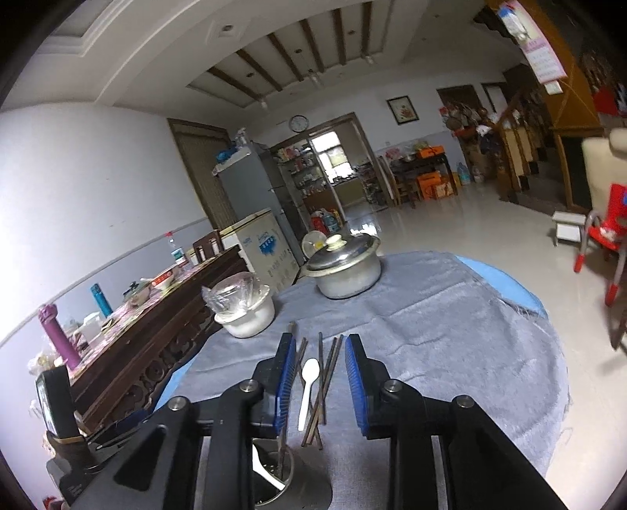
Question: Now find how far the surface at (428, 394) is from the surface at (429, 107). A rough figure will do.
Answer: 17 feet

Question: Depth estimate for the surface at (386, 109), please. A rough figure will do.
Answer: 12 feet

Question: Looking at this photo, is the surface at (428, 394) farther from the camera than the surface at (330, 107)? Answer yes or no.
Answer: no

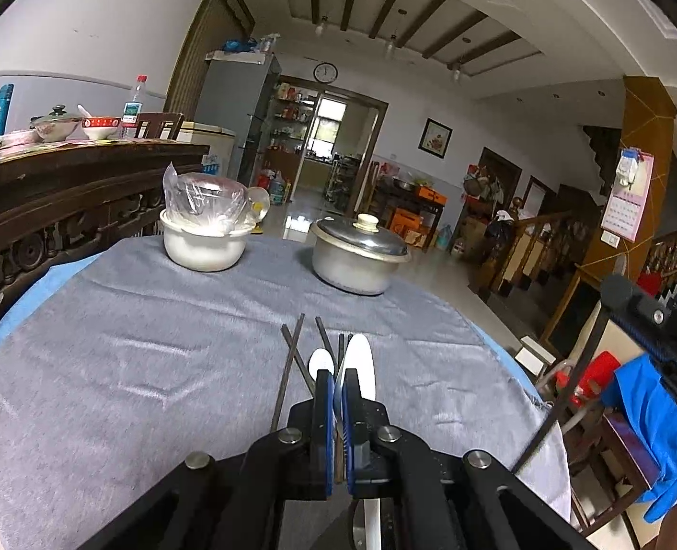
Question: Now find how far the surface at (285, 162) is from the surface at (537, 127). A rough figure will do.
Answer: 15 feet

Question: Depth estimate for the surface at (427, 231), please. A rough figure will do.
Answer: 14 feet

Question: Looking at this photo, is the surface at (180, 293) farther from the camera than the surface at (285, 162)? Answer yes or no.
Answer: no

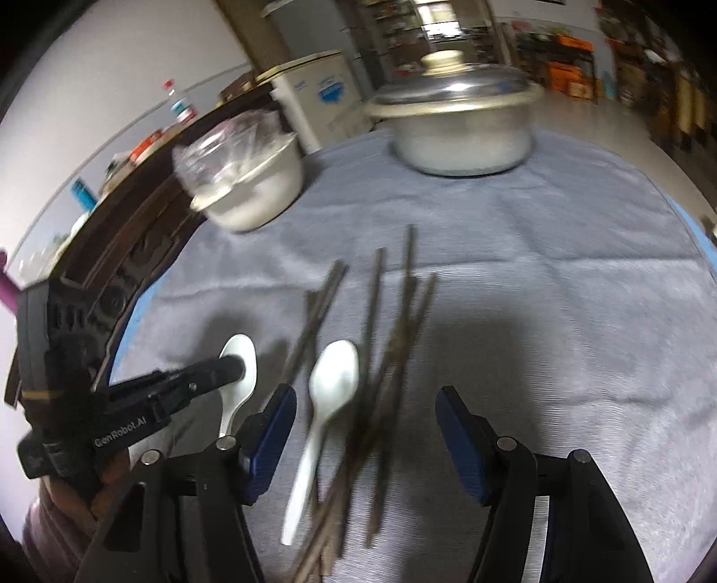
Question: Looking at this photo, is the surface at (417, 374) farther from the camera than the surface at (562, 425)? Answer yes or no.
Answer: yes

